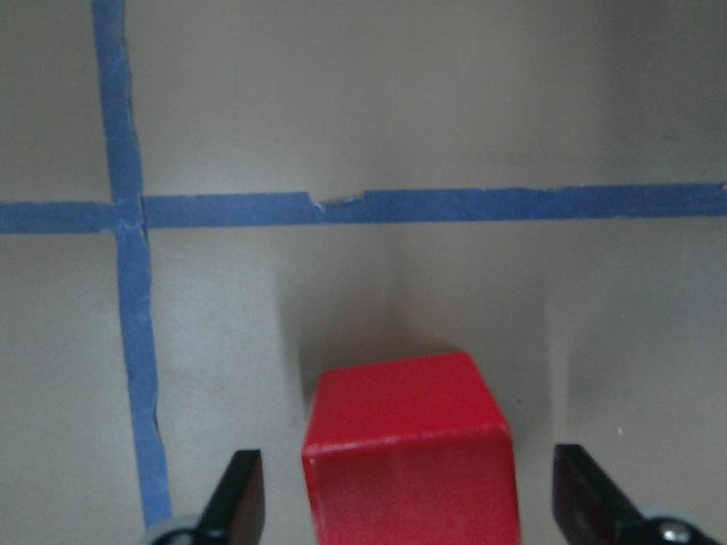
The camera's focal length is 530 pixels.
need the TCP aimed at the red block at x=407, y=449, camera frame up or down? Up
